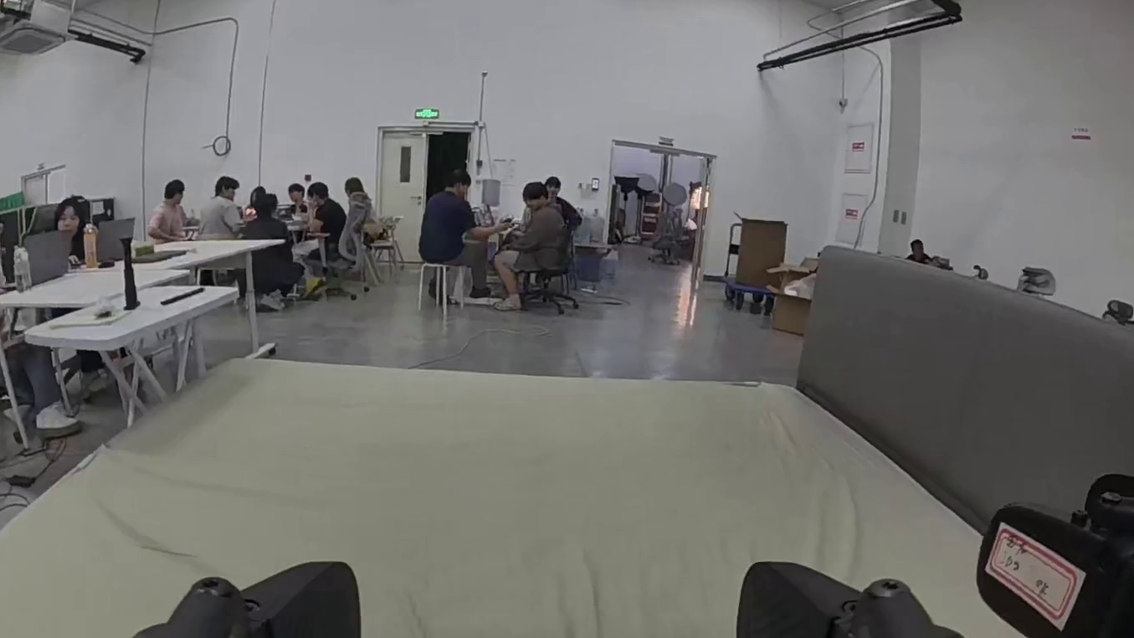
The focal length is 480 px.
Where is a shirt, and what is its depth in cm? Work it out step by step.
Location: (449, 216)
Opposite edges: (426, 261), (460, 198)
Apparent size = sqrt((460 - 426)**2 + (261 - 198)**2) = 72 px
Real size ~ 61.2 cm
Distance = focal length * real size / apparent size = 480 * 61.2 / 72 = 408.0 cm
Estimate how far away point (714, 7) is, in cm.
606.2
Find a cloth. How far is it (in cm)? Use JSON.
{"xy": [220, 216], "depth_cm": 388.9}
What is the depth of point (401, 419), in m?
1.129
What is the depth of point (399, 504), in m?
0.804
